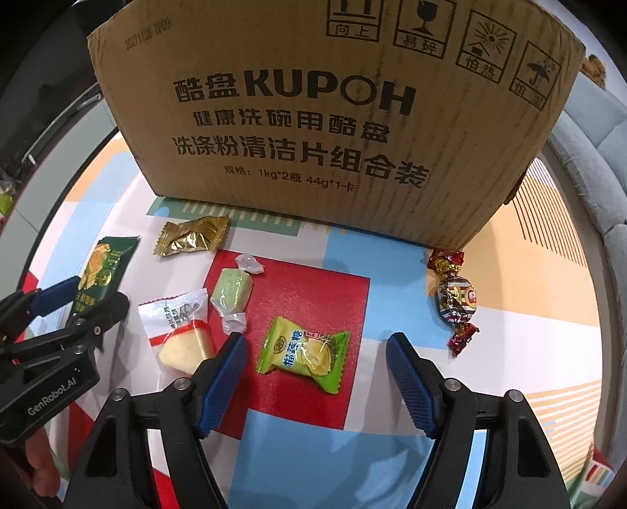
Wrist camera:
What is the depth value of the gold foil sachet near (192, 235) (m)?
Close to 0.136 meters.
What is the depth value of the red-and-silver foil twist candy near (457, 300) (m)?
Close to 0.111 meters.
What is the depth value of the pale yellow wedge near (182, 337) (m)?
Close to 0.108 meters.
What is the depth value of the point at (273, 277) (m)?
Close to 0.135 meters.
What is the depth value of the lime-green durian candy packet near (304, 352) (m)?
Close to 0.103 meters.
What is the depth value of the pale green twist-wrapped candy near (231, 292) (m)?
Close to 0.120 meters.
